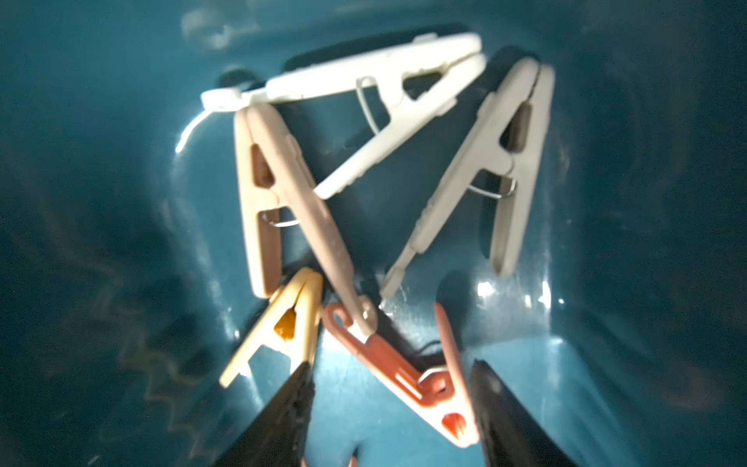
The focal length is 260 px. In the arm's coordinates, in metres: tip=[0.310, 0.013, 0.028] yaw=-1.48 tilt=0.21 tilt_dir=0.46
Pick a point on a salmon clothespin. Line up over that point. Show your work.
Salmon clothespin: at (382, 353)
Going straight down, the gripper lands at: (387, 371)
Offset right in the picture ≈ -0.003 m
Offset up in the picture ≈ 0.004 m
Picture right, in the arm's axes = (cos(yaw), sin(yaw)) = (cos(-1.48), sin(-1.48)) = (0.091, -0.996)
Picture up, in the arm's axes = (-sin(yaw), cos(yaw)) = (0.996, 0.091)
Move = offset right × picture right + offset up × picture up = -0.003 × (0.091, -0.996) + 0.004 × (0.996, 0.091) = (0.004, 0.003) m
New position = tip + move = (0.310, 0.013) + (0.004, 0.003) = (0.314, 0.016) m
Length of the move = √(0.004² + 0.003²) = 0.005 m
Lined up before moving (within 0.02 m)? 0.005 < 0.02, so yes
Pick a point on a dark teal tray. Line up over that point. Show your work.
Dark teal tray: at (121, 201)
Going straight down, the gripper lands at: (387, 371)
Offset right in the picture ≈ -0.084 m
Offset up in the picture ≈ 0.059 m
Picture right, in the arm's axes = (cos(yaw), sin(yaw)) = (cos(-1.48), sin(-1.48)) = (0.091, -0.996)
Picture up, in the arm's axes = (-sin(yaw), cos(yaw)) = (0.996, 0.091)
Move = offset right × picture right + offset up × picture up = -0.084 × (0.091, -0.996) + 0.059 × (0.996, 0.091) = (0.051, 0.089) m
New position = tip + move = (0.310, 0.013) + (0.051, 0.089) = (0.361, 0.102) m
Length of the move = √(0.051² + 0.089²) = 0.103 m
Lined up before moving (within 0.02 m)? 0.103 ≥ 0.02, so no
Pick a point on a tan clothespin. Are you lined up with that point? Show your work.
Tan clothespin: at (282, 181)
Going straight down, the gripper lands at: (387, 371)
Offset right in the picture ≈ -0.031 m
Offset up in the picture ≈ 0.065 m
Picture right, in the arm's axes = (cos(yaw), sin(yaw)) = (cos(-1.48), sin(-1.48)) = (0.091, -0.996)
Picture up, in the arm's axes = (-sin(yaw), cos(yaw)) = (0.996, 0.091)
Move = offset right × picture right + offset up × picture up = -0.031 × (0.091, -0.996) + 0.065 × (0.996, 0.091) = (0.062, 0.037) m
New position = tip + move = (0.310, 0.013) + (0.062, 0.037) = (0.372, 0.050) m
Length of the move = √(0.062² + 0.037²) = 0.072 m
Lined up (within 0.02 m)? 0.072 ≥ 0.02, so no
